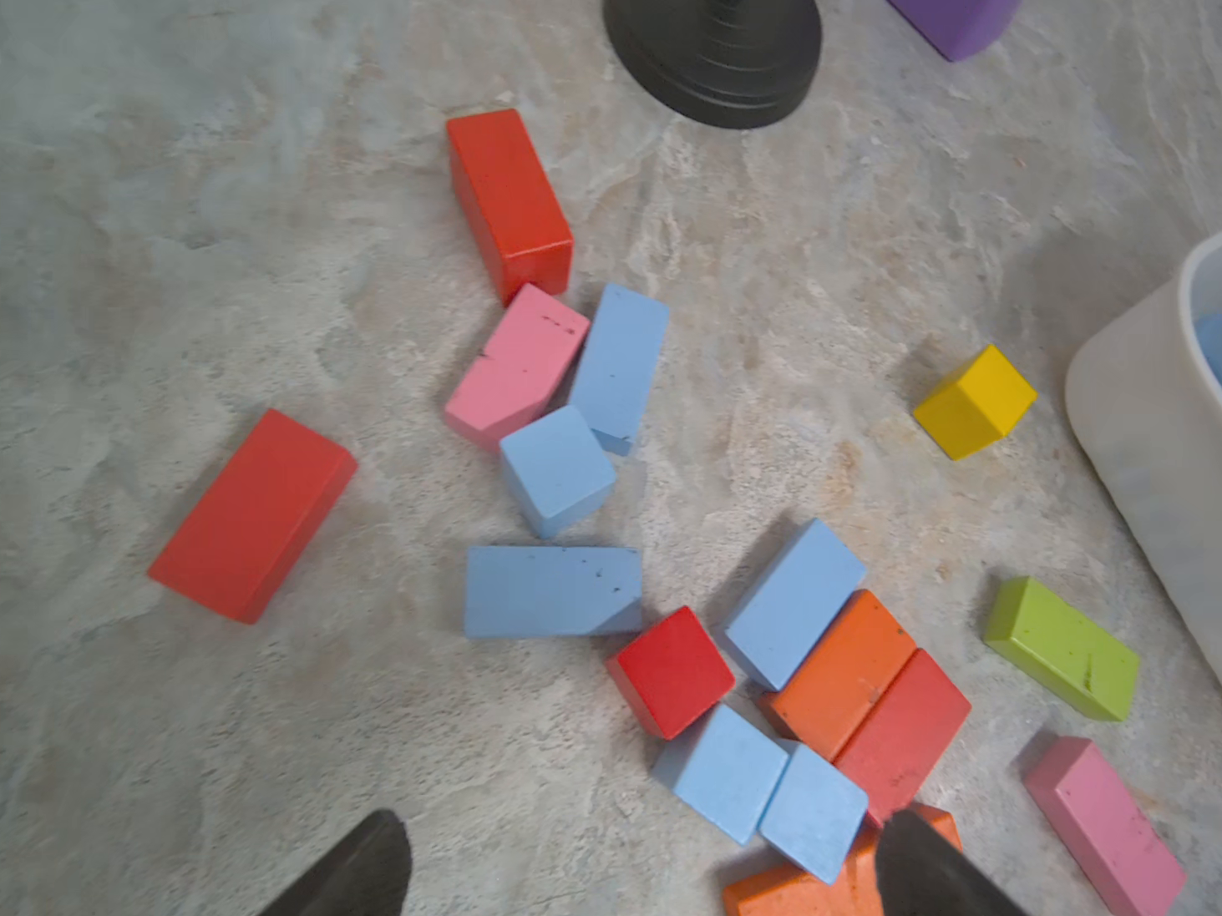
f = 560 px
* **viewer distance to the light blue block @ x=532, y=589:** 7.3 inches
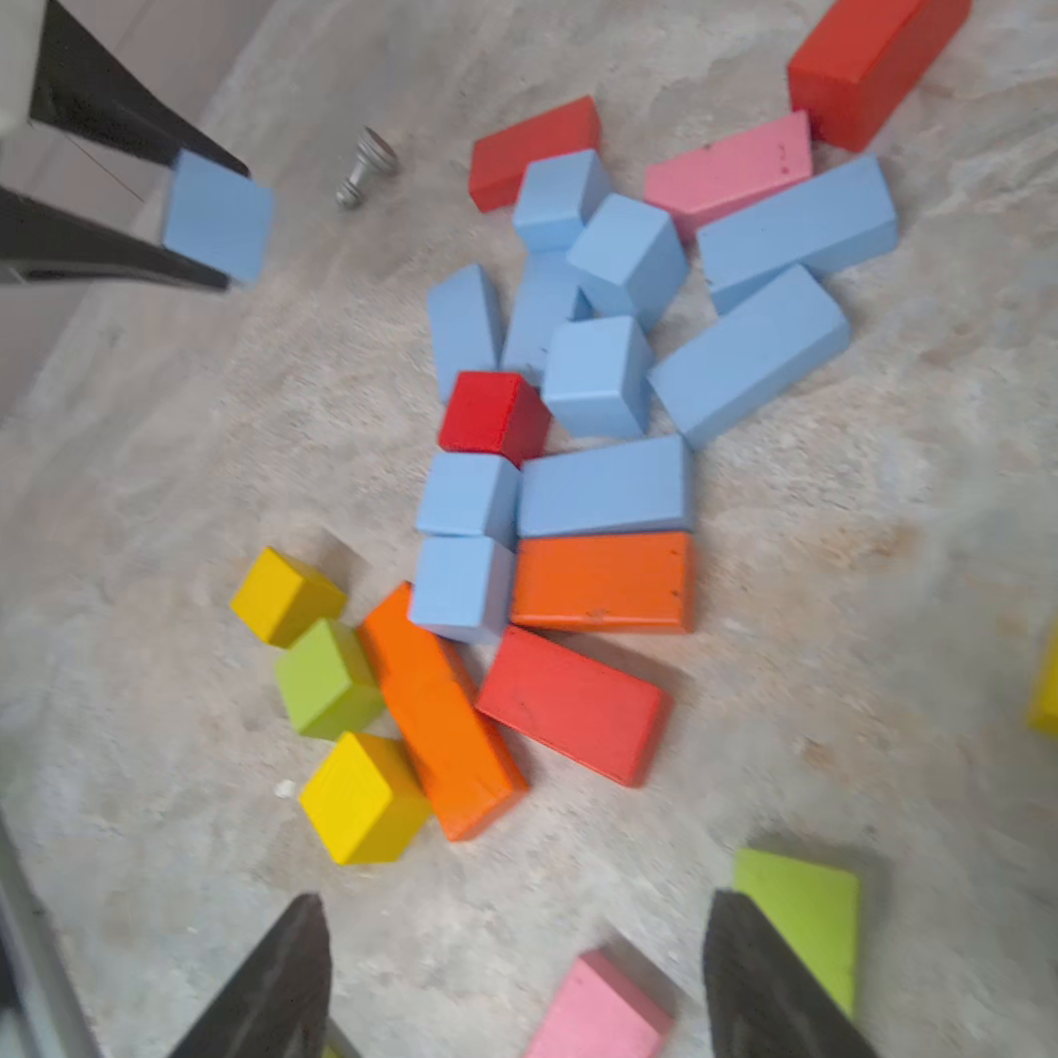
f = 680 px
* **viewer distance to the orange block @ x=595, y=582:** 9.1 inches
